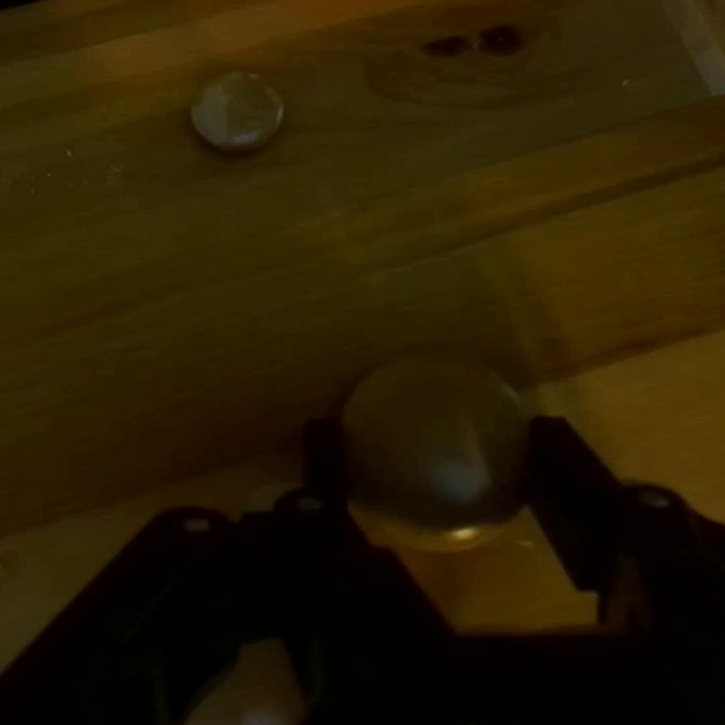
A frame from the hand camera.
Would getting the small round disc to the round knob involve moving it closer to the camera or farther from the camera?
Closer.
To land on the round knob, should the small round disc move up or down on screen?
Down.
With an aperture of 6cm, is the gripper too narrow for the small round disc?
Nope.
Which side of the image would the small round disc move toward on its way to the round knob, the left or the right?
Right.
